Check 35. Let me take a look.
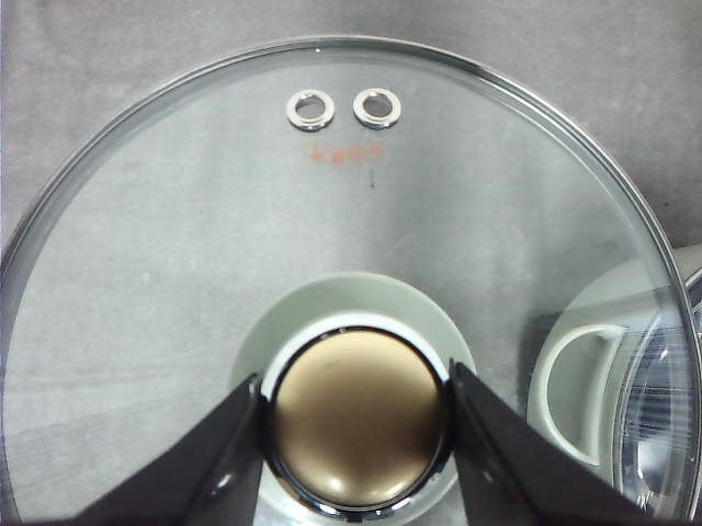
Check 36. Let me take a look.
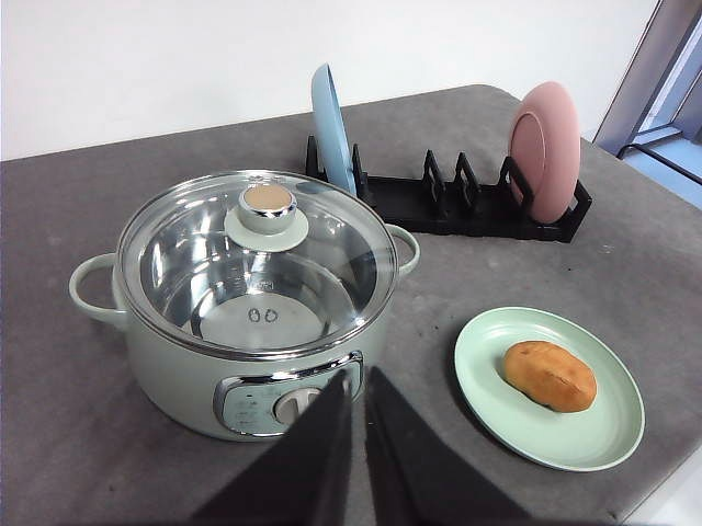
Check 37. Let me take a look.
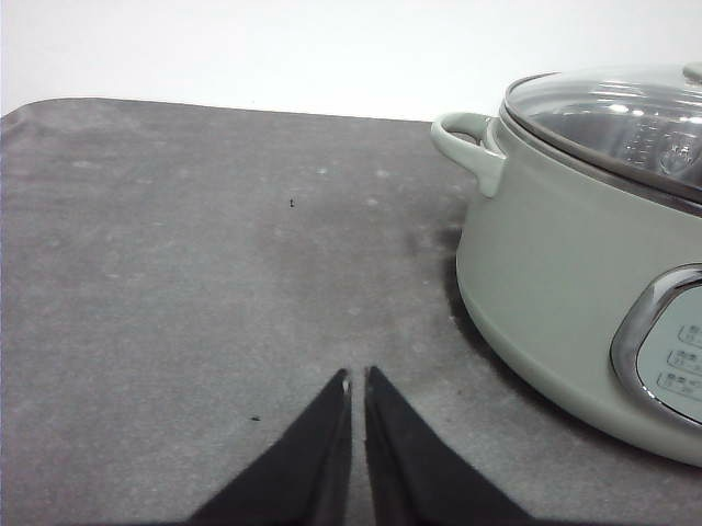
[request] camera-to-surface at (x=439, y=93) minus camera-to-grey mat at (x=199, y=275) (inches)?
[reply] 14.3
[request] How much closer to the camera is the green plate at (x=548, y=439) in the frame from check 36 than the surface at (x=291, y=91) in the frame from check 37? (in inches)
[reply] 7.7
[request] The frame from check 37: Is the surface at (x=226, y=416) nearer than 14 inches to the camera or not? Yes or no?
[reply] Yes.
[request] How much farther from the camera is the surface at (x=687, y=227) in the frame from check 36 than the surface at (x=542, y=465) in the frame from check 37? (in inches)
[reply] 23.9
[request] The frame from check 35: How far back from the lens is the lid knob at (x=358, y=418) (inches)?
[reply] 4.2
